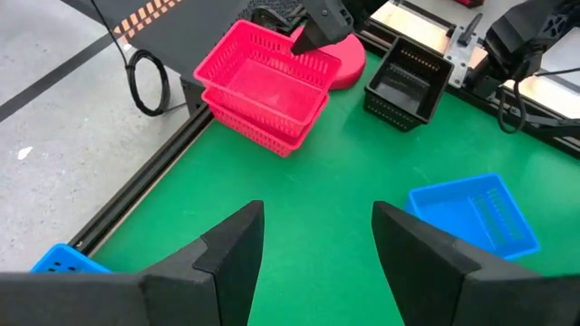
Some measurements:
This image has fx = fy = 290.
Which way in the image, up or down, should the robot move the blue basket at (468, 206) to put it at the red basket at (270, 82)? Up
Which horizontal direction does the red basket at (270, 82) take toward the blue basket at (468, 206) in this image, right or left? Right
If the camera-carrying gripper advances 500 millimetres, do the fingertips stop short of the point even with the red basket at (270, 82)? (yes/no) No
